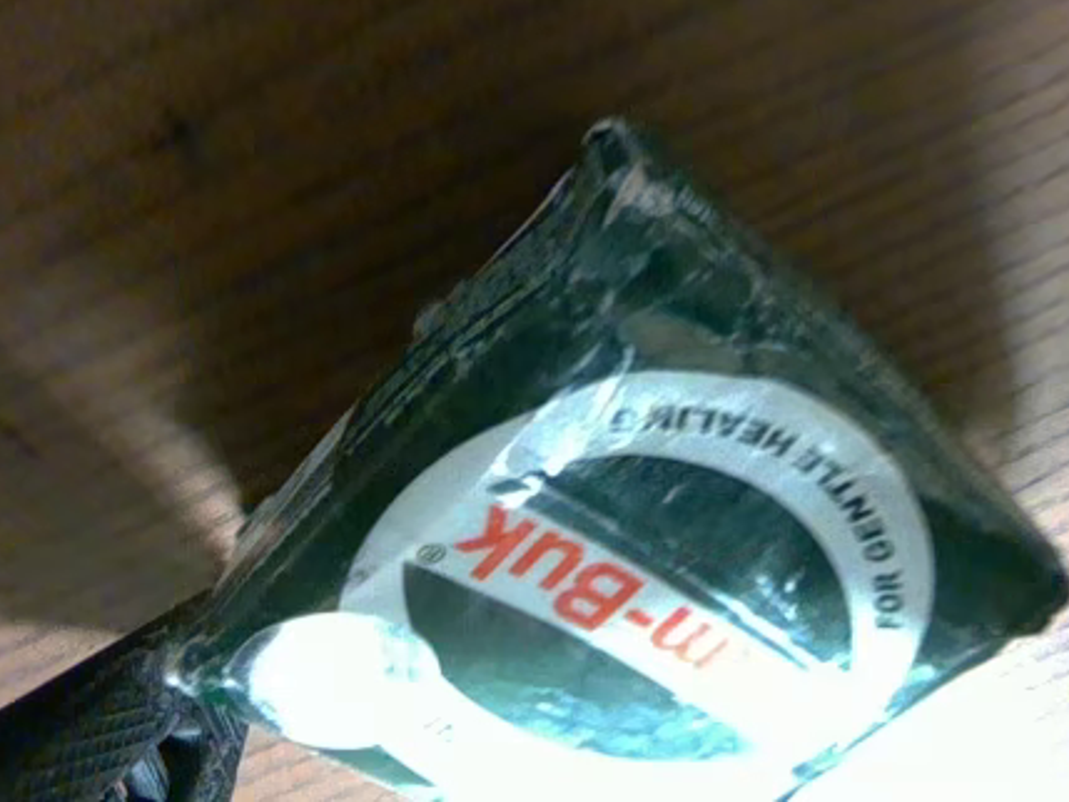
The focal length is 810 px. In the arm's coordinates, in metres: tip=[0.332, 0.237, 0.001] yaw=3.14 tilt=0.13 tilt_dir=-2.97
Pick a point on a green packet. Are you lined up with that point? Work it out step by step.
Green packet: at (639, 551)
Going straight down, the gripper lands at: (643, 647)
Offset right in the image ≈ -0.002 m
Offset up in the image ≈ 0.023 m
Image right, in the arm's axes = (cos(yaw), sin(yaw)) = (cos(3.14), sin(3.14)) = (-1.000, 0.002)
Image up, in the arm's axes = (-sin(yaw), cos(yaw)) = (-0.002, -1.000)
Move = offset right × image right + offset up × image up = -0.002 × (-1.000, 0.002) + 0.023 × (-0.002, -1.000) = (0.002, -0.023) m
New position = tip + move = (0.332, 0.237) + (0.002, -0.023) = (0.334, 0.214) m
Length of the move = √(0.002² + (-0.023)²) = 0.023 m
Lined up (within 0.02 m)? 0.023 ≥ 0.02, so no
